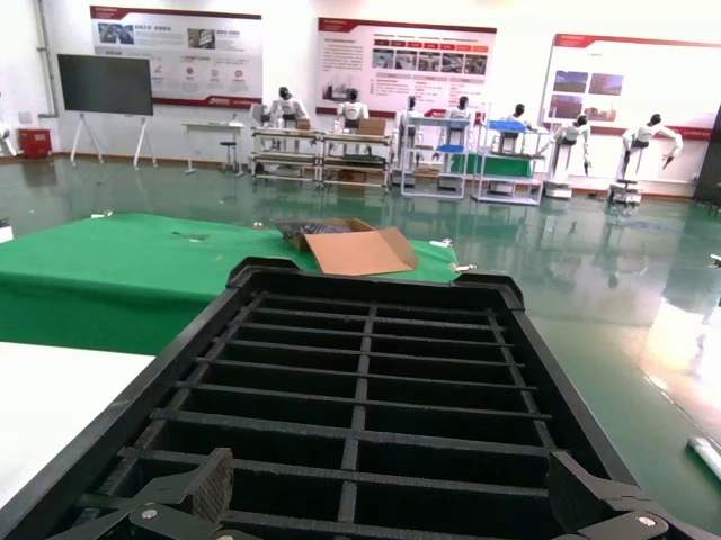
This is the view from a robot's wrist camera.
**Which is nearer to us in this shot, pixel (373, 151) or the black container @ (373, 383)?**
black container @ (373, 383)

